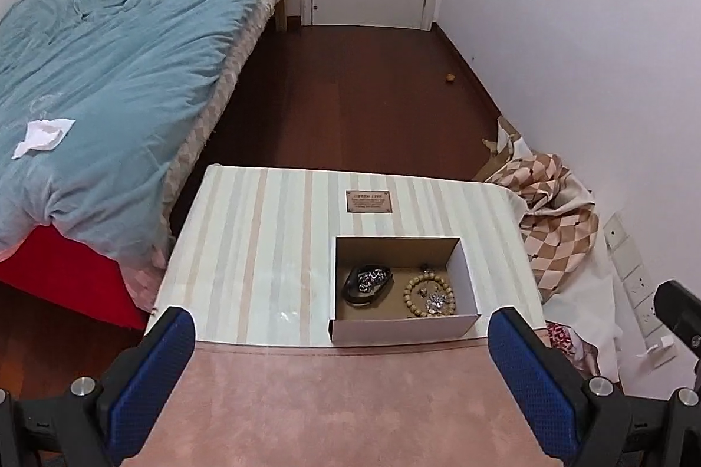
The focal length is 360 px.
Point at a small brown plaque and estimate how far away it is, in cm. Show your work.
Pixel: (361, 201)
Edges: (346, 201), (391, 201)
Size in the image = 391 − 346 = 45 px
Actual size ≈ 7.5 cm
Distance from the camera = focal length × actual size / size in the image = 360 × 7.5 / 45 = 60.0 cm
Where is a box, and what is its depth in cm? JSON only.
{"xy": [381, 324], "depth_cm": 39.9}
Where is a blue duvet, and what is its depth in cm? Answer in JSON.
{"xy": [122, 48], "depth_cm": 76.2}
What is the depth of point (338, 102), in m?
1.66
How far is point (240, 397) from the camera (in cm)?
38.4
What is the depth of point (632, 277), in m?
0.71
